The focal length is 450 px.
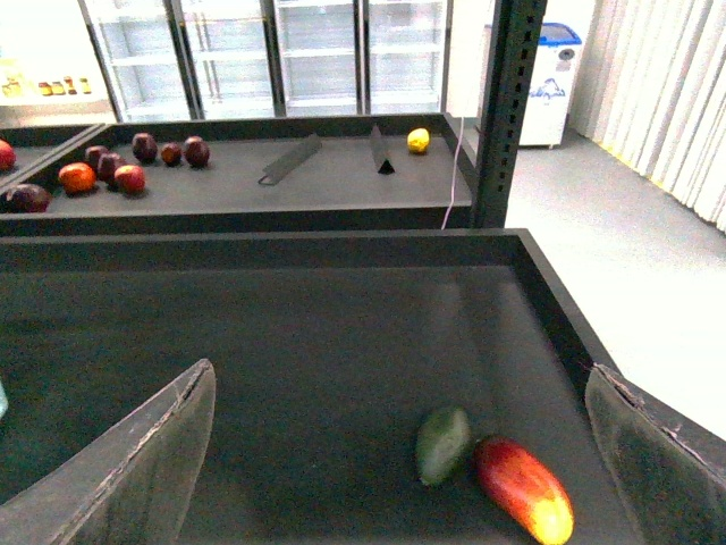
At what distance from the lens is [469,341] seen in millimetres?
710

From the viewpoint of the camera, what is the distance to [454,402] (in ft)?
1.971

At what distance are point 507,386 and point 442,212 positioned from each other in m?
0.436

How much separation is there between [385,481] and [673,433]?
47.3 cm

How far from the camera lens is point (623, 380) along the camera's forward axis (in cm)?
8.9

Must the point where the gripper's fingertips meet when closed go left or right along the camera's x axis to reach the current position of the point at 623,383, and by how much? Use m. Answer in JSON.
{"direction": "right", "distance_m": 0.044}

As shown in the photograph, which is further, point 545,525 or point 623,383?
point 545,525

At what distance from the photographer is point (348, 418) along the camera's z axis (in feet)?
1.903

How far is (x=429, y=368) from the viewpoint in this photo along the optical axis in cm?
65.8

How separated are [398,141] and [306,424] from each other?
1.188 meters

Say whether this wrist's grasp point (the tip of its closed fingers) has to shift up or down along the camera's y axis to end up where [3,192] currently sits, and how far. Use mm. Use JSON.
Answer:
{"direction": "up", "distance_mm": 230}

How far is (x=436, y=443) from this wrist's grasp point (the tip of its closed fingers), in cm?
43.7

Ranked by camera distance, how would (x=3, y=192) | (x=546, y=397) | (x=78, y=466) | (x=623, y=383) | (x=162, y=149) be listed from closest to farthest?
(x=78, y=466) < (x=623, y=383) < (x=546, y=397) < (x=3, y=192) < (x=162, y=149)

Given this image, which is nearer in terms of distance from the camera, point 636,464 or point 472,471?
point 636,464

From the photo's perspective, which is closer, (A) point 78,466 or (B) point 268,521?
(A) point 78,466

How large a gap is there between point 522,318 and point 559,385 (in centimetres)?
15.5

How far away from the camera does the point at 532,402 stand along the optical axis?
23.63 inches

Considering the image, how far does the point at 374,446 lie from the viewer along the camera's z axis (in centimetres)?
54.2

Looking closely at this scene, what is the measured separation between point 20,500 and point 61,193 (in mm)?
1431

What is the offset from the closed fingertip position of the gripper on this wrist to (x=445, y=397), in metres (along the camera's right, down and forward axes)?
(0.103, 0.139, 0.509)

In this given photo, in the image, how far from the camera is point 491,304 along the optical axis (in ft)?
2.597

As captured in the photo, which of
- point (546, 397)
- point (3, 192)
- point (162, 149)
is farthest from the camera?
point (162, 149)

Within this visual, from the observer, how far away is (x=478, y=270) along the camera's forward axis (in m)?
0.886

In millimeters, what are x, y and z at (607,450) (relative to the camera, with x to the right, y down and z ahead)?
(50, 35, 91)

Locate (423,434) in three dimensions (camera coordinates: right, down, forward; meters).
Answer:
(0.069, 0.179, 0.516)

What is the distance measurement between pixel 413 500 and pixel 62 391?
1.654ft

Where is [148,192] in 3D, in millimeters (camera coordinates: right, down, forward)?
(-579, -230, 1210)
